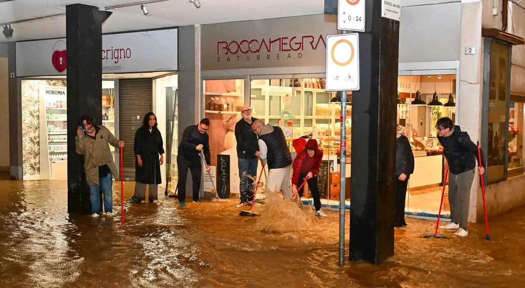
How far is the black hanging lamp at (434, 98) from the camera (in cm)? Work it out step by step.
Edges: (427, 105), (442, 105)
Physical span ≈ 26.0 cm
Span in pixels = 442 - 427 = 15 px
Focal length ≈ 560 px
Distance from the camera = focal length · physical span / span in pixels = 560 · 26.0 / 15 = 970.7 cm
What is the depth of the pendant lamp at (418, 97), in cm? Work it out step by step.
Edges: (410, 103), (426, 104)
Physical span ≈ 26.4 cm
Span in pixels = √((426 - 410)² + (104 - 103)²) = 16 px
Distance from the camera = focal length · physical span / span in pixels = 560 · 26.4 / 16 = 924.0 cm
